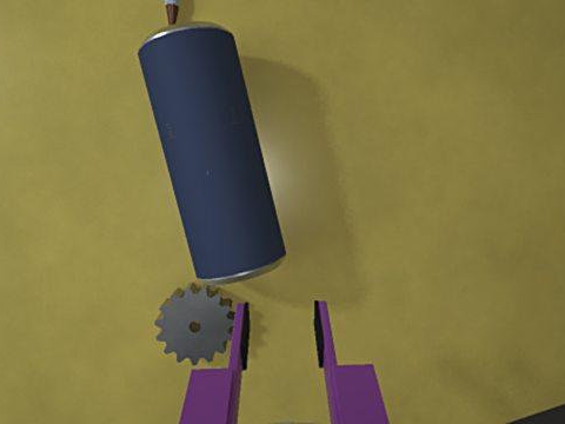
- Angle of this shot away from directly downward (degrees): 6
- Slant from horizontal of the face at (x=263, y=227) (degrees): 41
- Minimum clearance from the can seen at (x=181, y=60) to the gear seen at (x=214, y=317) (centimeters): 0.8
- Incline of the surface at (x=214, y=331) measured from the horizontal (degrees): 0
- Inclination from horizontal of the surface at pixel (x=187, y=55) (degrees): 3
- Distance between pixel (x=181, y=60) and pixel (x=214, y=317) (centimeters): 14.6
